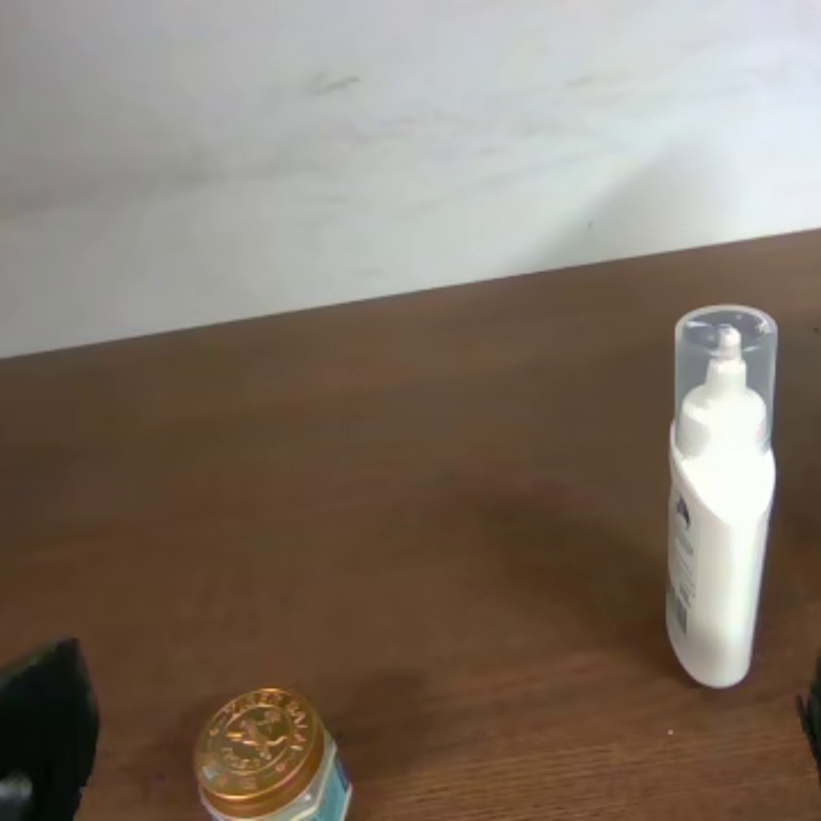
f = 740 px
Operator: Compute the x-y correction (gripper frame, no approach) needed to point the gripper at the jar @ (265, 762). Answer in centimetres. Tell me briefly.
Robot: Shift 5.6 cm to the left and 11.7 cm down.
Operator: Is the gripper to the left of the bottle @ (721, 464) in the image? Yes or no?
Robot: yes
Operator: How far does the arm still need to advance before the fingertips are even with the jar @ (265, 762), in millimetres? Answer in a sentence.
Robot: The approach depth from the fingertips to the jar @ (265, 762) is about 79 mm.
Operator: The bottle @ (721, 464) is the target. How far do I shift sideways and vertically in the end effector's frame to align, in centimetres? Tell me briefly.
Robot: Go 8.1 cm to the right and 4.1 cm down.
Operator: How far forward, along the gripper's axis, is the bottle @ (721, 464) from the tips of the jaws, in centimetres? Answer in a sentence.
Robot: Along the gripper's pointing direction, the bottle @ (721, 464) lies ahead of the fingertips by 12.5 cm.
